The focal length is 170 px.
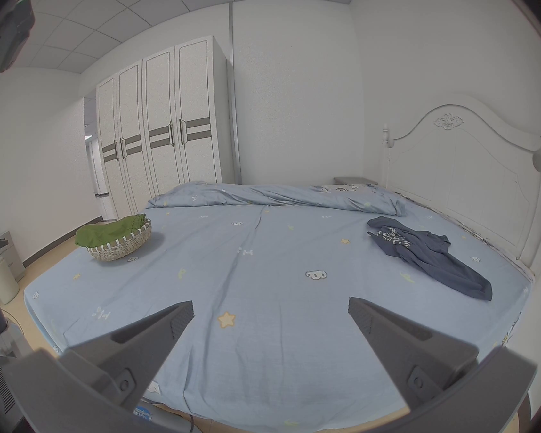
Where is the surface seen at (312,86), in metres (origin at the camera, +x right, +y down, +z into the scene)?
(0.487, -1.486, 1.589)

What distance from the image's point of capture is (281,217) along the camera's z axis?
30.22 inches

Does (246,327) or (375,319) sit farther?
(246,327)

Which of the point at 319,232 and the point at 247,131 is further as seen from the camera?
the point at 247,131

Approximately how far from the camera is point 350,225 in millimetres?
648

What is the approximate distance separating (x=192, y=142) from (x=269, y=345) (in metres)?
1.62

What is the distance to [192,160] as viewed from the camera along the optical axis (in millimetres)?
1437

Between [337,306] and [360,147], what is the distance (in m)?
2.06

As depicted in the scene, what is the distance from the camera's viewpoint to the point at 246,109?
171.4cm

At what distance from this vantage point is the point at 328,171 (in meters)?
1.92

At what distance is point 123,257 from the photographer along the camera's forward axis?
46.0 cm

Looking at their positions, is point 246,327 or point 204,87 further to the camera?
point 204,87

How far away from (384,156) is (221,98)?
1.66 m

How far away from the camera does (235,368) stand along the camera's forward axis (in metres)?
0.19

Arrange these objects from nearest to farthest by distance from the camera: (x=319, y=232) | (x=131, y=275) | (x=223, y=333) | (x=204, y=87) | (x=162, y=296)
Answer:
1. (x=223, y=333)
2. (x=162, y=296)
3. (x=131, y=275)
4. (x=319, y=232)
5. (x=204, y=87)

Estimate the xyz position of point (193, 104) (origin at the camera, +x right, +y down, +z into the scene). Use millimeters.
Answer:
(-687, -1017, 1251)

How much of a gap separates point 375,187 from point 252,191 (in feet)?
3.54

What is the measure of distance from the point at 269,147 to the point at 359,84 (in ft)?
4.50

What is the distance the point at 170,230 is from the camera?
67.6cm

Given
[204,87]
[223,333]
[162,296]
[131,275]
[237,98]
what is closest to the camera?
[223,333]

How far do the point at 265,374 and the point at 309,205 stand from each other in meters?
0.82

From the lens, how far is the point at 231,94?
5.342 ft

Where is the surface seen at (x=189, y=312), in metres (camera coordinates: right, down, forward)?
(-0.051, 0.060, 0.089)
